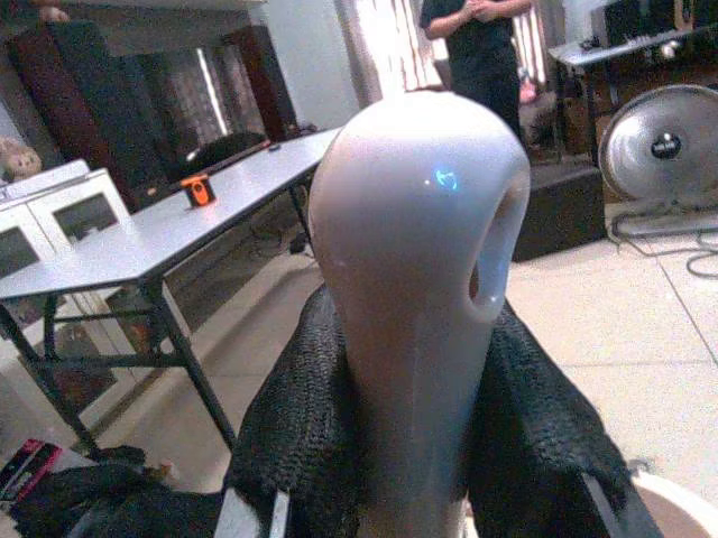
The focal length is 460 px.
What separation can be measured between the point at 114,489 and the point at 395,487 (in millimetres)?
1072

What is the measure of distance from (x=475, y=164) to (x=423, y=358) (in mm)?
26

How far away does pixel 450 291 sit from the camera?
58 millimetres

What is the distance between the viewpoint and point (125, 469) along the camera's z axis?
3.196ft

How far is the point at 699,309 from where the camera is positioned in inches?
48.06

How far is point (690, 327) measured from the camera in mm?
1171

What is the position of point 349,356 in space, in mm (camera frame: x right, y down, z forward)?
(-1, 12, 64)

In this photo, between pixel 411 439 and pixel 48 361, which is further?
pixel 48 361

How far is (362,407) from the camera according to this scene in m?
0.066

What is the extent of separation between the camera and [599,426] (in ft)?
0.214

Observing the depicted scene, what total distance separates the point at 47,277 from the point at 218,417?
1.588 feet

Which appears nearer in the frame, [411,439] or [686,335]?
[411,439]

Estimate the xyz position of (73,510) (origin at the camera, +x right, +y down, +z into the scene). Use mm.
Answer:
(-555, 469, 886)

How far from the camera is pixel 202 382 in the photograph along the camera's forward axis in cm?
93.1

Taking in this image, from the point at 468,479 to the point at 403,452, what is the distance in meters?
0.018

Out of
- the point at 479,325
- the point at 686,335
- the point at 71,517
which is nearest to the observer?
the point at 479,325

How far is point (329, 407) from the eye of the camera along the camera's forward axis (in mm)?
62

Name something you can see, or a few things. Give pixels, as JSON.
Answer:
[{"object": "person", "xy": [477, 46]}]
